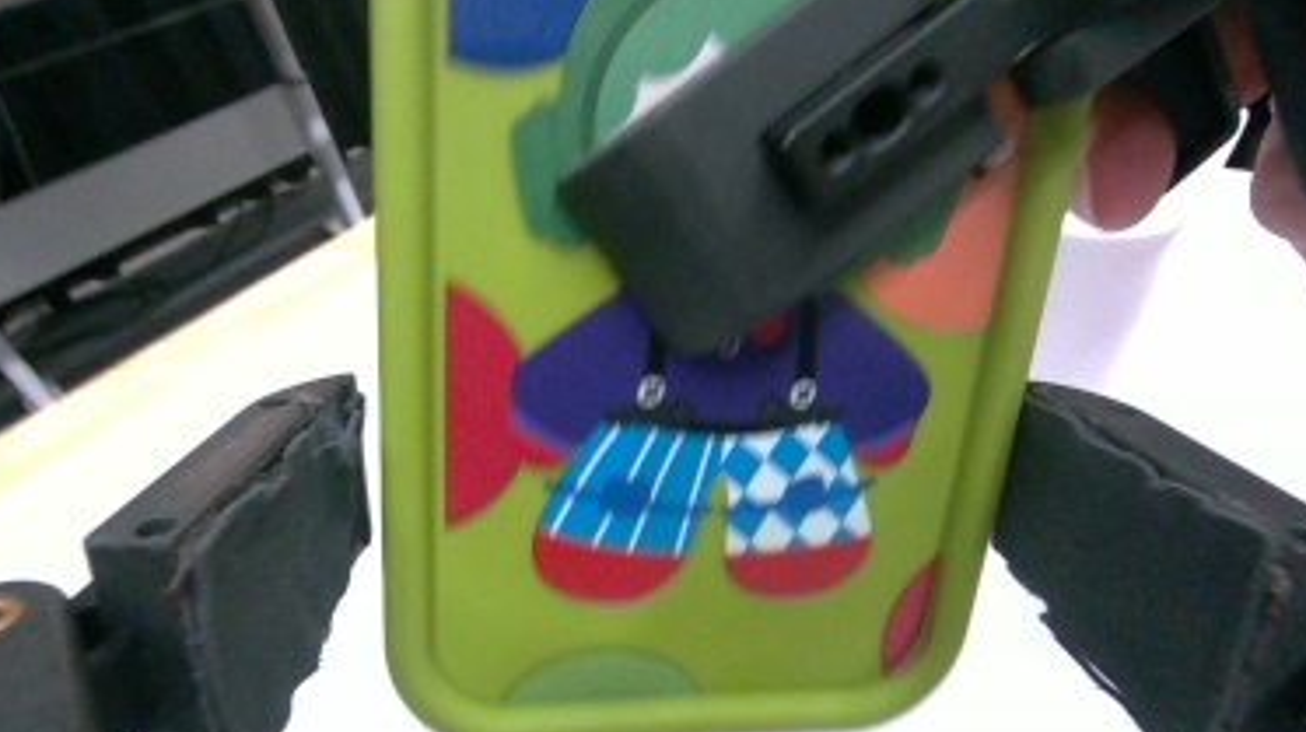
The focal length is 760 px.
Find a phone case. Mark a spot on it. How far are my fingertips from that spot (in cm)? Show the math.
Where the fingertips would meet: at (677, 444), depth ≈ 11.4 cm
Phone case: at (688, 530), depth ≈ 8.4 cm
Ahead = object depth − fingertip depth = 8.4 − 11.4 = -3.0 cm
Right of the fingertips ≈ -0.1 cm
Down from the fingertips ≈ 0.8 cm
Distance = √(ahead² + right² + down²) = √((-3.0)² + (-0.1)² + 0.8²) = 3.1 cm
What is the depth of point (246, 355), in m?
0.39
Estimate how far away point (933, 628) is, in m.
0.09
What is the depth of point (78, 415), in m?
0.41
